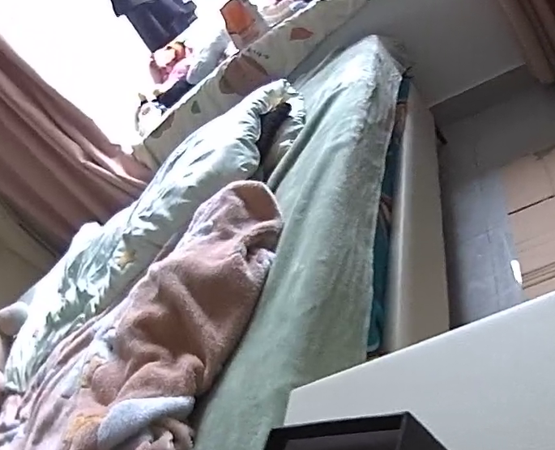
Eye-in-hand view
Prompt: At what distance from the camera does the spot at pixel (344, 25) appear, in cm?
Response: Roughly 161.4 cm from the viewpoint.

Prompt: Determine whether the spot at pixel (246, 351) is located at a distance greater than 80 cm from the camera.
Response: Nope

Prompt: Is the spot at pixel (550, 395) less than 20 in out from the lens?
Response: Yep

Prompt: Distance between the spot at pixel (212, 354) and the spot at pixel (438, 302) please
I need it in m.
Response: The distance is about 0.465 m.

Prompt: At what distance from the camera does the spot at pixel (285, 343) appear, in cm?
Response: Close to 48.2 cm.

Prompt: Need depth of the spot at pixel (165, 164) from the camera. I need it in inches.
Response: I'd estimate 46.2 in.

